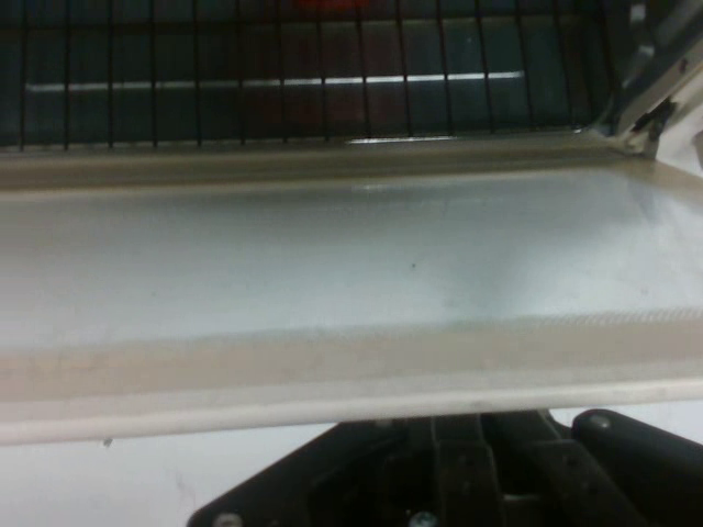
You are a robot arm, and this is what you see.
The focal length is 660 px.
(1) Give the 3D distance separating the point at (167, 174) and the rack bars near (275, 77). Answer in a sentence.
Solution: Between the point at (167, 174) and the rack bars near (275, 77), the distance is 0.089 m.
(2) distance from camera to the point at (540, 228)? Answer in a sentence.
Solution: The distance between the lens and the point at (540, 228) is 0.425 m.
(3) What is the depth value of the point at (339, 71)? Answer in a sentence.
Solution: From where the picture was taken, the point at (339, 71) is about 0.404 m away.
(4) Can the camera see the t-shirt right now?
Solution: no
